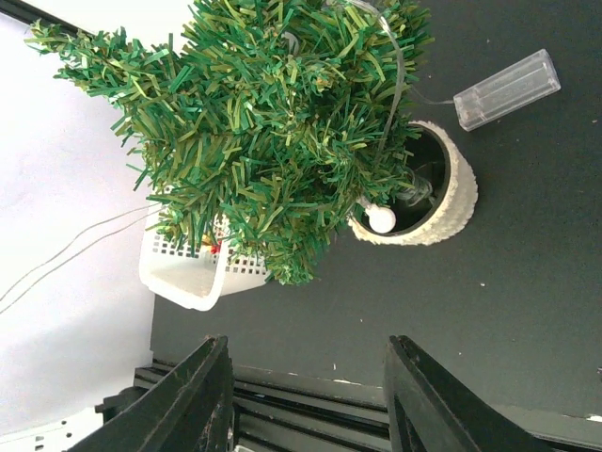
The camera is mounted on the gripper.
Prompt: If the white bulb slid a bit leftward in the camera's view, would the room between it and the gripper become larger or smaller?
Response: Smaller

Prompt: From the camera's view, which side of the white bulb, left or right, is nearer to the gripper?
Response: Left

